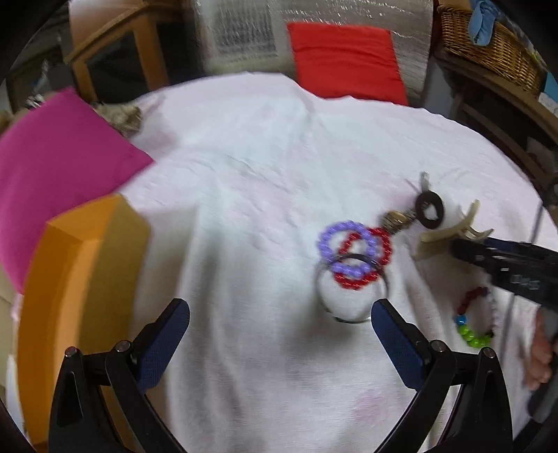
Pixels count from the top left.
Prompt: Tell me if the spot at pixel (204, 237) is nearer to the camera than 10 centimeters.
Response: no

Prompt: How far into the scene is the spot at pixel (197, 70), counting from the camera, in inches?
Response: 25.0 inches

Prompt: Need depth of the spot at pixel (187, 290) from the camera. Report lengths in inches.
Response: 6.5 inches

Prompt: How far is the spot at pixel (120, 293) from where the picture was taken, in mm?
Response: 149 millimeters

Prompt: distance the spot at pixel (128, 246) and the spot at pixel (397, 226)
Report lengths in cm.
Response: 26.2 centimeters

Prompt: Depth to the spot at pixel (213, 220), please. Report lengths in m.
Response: 0.210 meters

